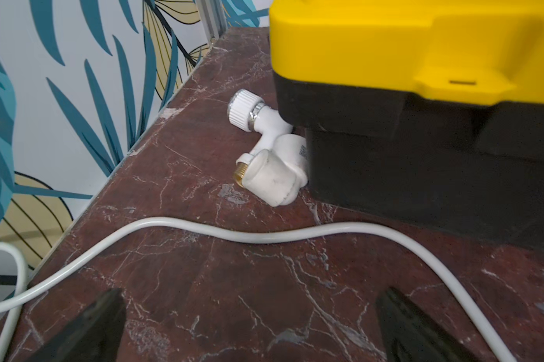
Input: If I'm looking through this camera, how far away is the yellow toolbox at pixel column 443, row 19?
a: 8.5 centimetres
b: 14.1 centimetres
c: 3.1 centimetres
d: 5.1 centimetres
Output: a
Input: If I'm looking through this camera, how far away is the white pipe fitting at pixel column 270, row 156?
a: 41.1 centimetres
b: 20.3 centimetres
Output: b
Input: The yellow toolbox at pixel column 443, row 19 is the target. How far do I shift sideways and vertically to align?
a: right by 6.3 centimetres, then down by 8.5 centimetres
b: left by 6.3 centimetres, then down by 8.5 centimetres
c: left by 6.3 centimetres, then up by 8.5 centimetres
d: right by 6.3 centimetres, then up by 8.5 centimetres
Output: d
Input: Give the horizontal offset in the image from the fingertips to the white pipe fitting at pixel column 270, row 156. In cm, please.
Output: Right by 1.7 centimetres.
